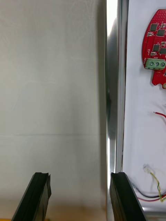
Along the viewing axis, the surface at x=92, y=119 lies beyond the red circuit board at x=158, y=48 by 3 cm.
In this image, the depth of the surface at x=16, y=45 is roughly 15 cm.
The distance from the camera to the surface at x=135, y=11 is 13 cm.
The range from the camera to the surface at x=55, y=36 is 14 cm.
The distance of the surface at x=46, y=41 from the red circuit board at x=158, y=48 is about 12 cm.
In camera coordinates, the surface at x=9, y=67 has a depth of 16 cm.
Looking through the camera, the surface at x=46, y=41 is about 14 cm away.
